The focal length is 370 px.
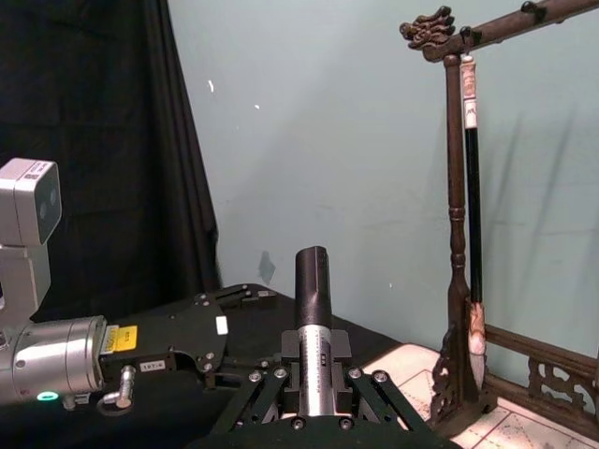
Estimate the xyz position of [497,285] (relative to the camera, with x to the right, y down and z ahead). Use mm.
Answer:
(211, 65, 387)

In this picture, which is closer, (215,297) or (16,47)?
(215,297)

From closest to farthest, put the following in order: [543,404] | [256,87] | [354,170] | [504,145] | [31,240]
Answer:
[31,240], [543,404], [504,145], [354,170], [256,87]

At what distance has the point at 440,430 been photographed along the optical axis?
1.018 ft

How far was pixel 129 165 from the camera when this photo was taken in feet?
2.700

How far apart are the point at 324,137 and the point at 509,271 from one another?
311 mm

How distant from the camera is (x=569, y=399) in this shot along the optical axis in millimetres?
259

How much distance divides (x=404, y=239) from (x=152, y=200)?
24.26 inches

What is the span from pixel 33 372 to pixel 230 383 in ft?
0.447

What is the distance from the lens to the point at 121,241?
0.815 metres

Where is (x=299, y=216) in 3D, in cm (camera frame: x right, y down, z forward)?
(0.3, -1.4, 64.2)

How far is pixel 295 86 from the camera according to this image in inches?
22.96

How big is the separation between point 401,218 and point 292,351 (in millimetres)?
352

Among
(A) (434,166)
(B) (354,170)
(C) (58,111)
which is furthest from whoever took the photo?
(C) (58,111)

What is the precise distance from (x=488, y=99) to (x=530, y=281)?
0.602 ft

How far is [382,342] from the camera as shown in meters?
0.501

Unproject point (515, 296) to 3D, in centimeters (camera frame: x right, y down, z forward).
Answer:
(22.3, 7.3, 37.4)

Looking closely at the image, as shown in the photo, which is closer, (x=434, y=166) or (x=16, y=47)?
(x=434, y=166)

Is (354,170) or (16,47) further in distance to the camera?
(16,47)

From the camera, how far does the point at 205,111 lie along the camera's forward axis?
83.9 centimetres

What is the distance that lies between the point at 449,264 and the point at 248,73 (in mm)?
491

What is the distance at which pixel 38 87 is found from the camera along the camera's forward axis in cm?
71.0

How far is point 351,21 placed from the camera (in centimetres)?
47.4
